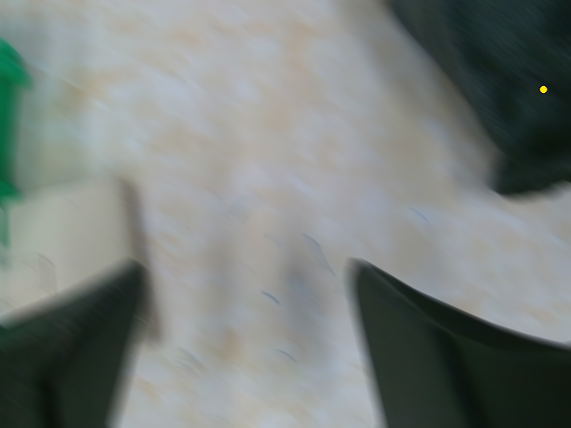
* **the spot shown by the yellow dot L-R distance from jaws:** 137 millimeters to the right
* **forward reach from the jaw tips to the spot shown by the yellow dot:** 80 millimeters
